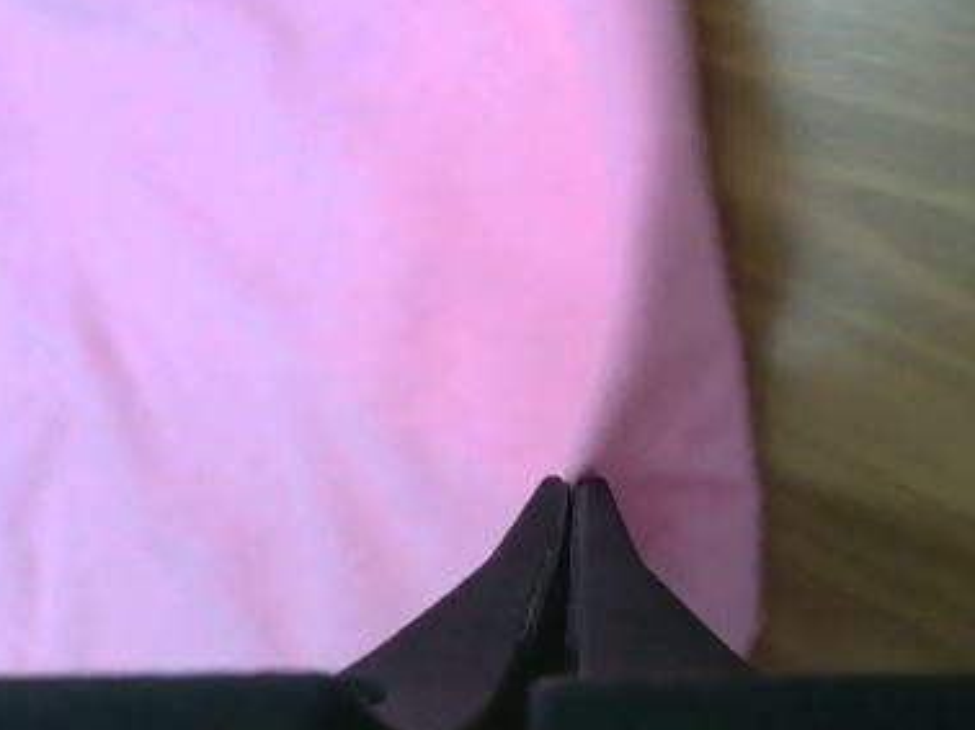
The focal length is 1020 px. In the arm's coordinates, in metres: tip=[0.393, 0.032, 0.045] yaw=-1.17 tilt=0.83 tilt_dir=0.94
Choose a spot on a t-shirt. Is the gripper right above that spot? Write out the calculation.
T-shirt: at (220, 184)
Going straight down, the gripper lands at: (634, 468)
Error right in the image ≈ -0.097 m
Error up in the image ≈ 0.045 m
Image right, in the arm's axes = (cos(yaw), sin(yaw)) = (cos(-1.17), sin(-1.17)) = (0.390, -0.921)
Image up, in the arm's axes = (-sin(yaw), cos(yaw)) = (0.921, 0.390)
Move = error right · image right + error up · image up = -0.097 · (0.390, -0.921) + 0.045 · (0.921, 0.390) = (0.004, 0.107) m
New position = tip + move = (0.393, 0.032) + (0.004, 0.107) = (0.397, 0.139) m
Length of the move = √(0.004² + 0.107²) = 0.107 m
Lined up (within 0.02 m)? 0.107 ≥ 0.02, so no
